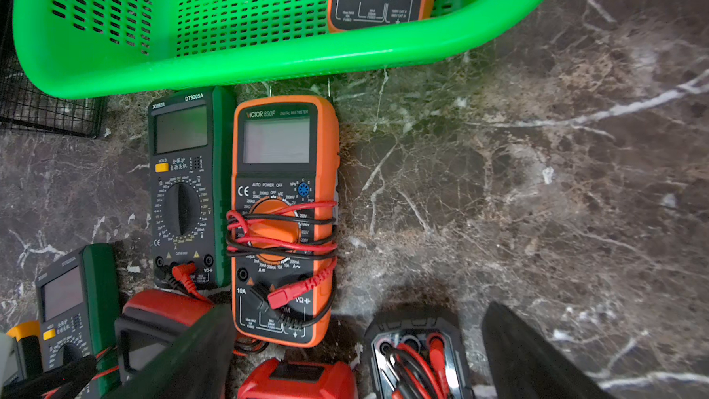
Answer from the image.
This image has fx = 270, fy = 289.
Which way should the green-cased meter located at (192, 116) slide to reach the farther side edge of the photo, left or right? right
Suppose the photo is turned upside down. Does the orange multimeter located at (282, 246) end up nearer the top than the green-cased meter? yes
If the gripper swept sideways toward the orange multimeter, which of its sides, left or right, would the gripper reach first, as seen from the camera? right
If you stood in front of the camera facing into its lens, which hand would be on the side of the green-cased meter: left or right? right
When the gripper slides sideways to push the orange multimeter, which side of the gripper leads, left or right, from the camera's view? left
